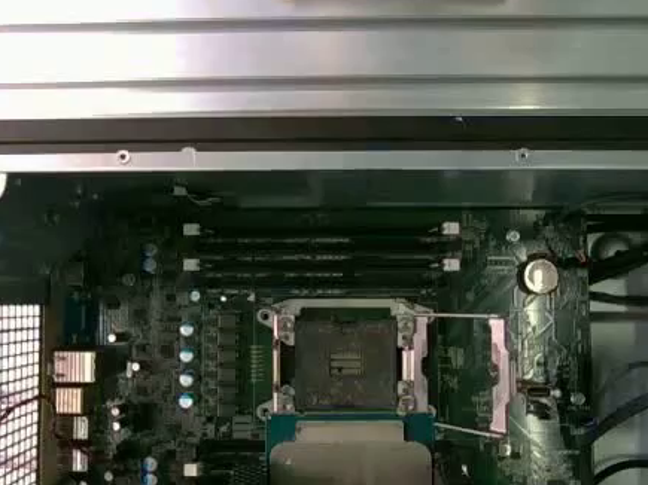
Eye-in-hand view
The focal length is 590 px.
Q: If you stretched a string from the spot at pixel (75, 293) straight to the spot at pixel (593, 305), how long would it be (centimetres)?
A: 31.1 centimetres
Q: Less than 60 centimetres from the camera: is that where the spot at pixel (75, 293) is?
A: yes
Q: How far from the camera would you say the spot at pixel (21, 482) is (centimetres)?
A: 28.7 centimetres
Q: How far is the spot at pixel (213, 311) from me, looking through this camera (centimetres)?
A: 34.6 centimetres
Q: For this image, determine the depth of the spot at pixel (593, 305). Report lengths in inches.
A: 14.2 inches
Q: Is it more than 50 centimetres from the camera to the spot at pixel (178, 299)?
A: no
